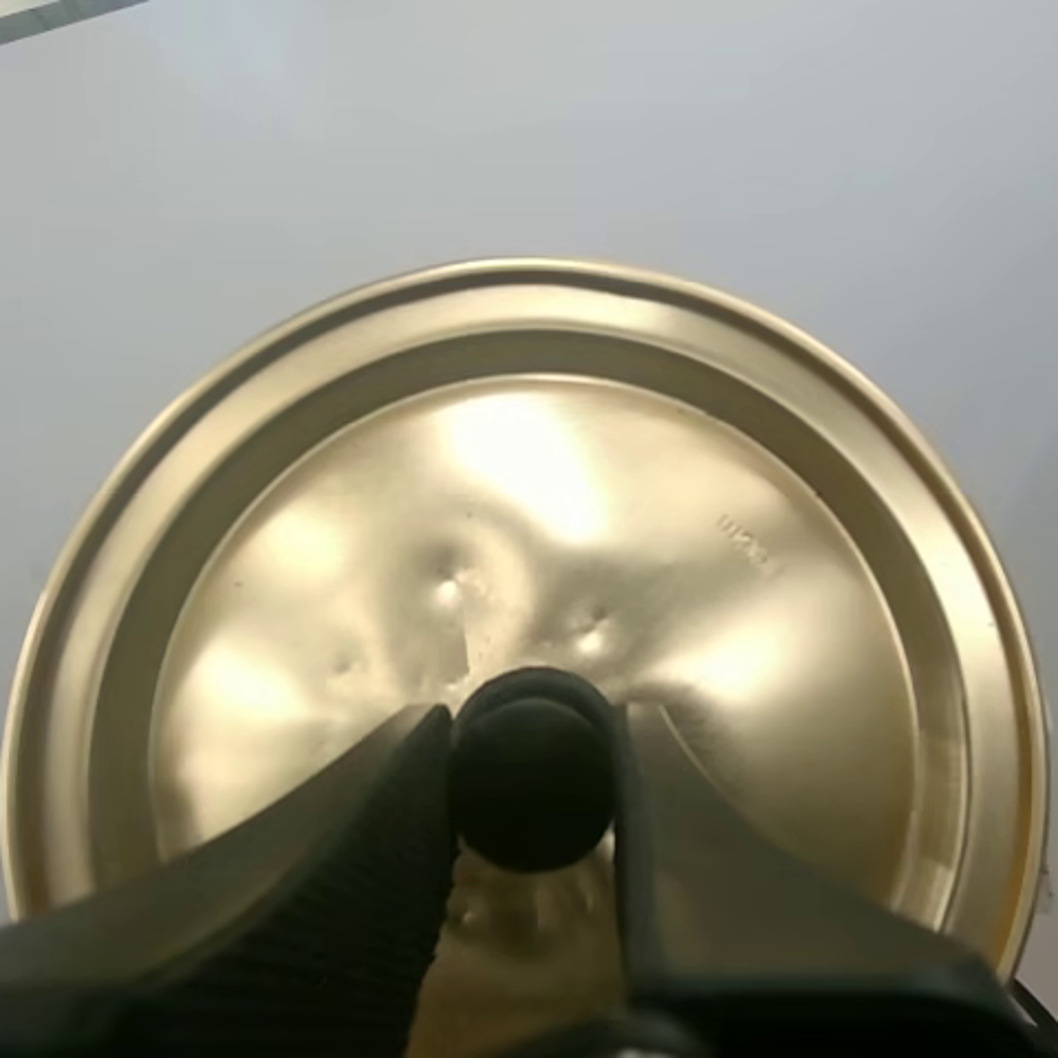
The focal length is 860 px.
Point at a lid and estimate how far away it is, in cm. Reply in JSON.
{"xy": [472, 472], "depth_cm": 14.7}
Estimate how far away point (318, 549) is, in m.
0.147
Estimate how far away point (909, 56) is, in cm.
46.2
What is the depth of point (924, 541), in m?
0.142
